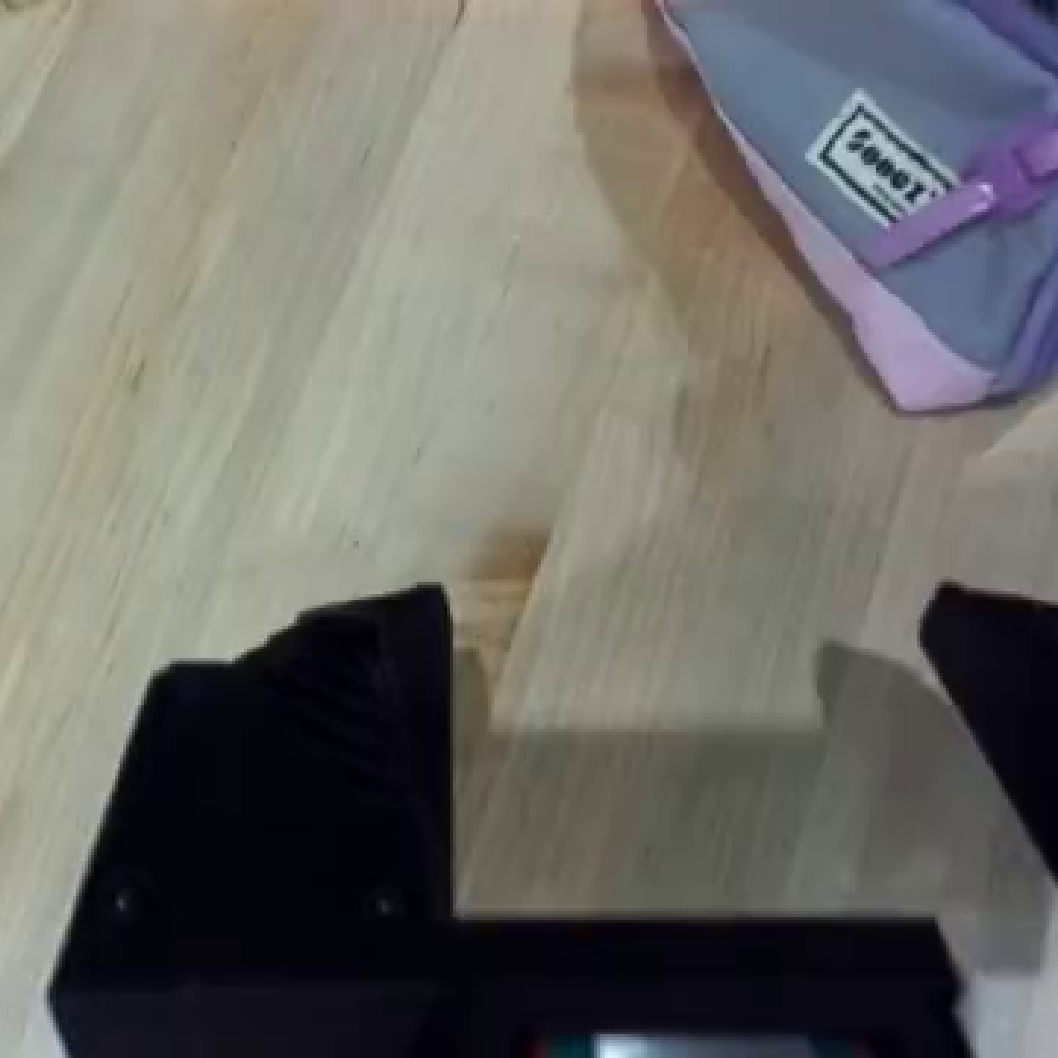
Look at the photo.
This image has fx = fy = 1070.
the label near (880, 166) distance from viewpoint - 276 mm.
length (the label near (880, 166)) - 32 mm.
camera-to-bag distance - 260 mm.
